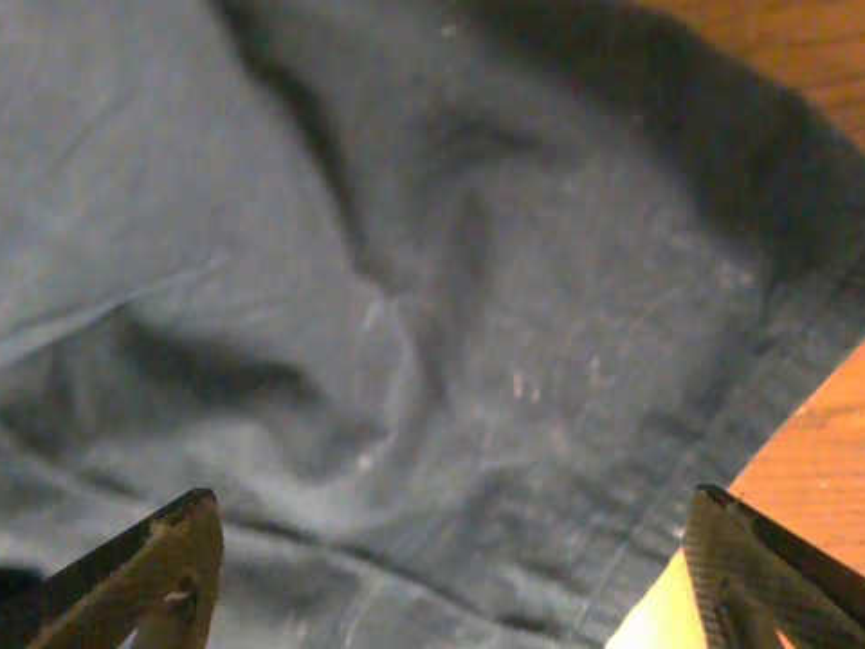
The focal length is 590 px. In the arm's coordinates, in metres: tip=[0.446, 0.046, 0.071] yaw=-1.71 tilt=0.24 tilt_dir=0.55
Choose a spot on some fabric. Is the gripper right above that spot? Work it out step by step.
Fabric: pixel (417, 269)
Going straight down, the gripper lands at: (493, 380)
Offset right in the image ~ -0.022 m
Offset up in the image ~ 0.031 m
Image right, in the arm's axes = (cos(yaw), sin(yaw)) = (cos(-1.71), sin(-1.71)) = (-0.139, -0.990)
Image up, in the arm's axes = (-sin(yaw), cos(yaw)) = (0.990, -0.139)
Move = offset right * image right + offset up * image up = -0.022 * (-0.139, -0.990) + 0.031 * (0.990, -0.139) = (0.034, 0.017) m
New position = tip + move = (0.446, 0.046) + (0.034, 0.017) = (0.480, 0.063) m
Length of the move = sqrt(0.034**2 + 0.017**2) = 0.038 m
Lined up (within 0.02 m)? 0.038 >= 0.02, so no
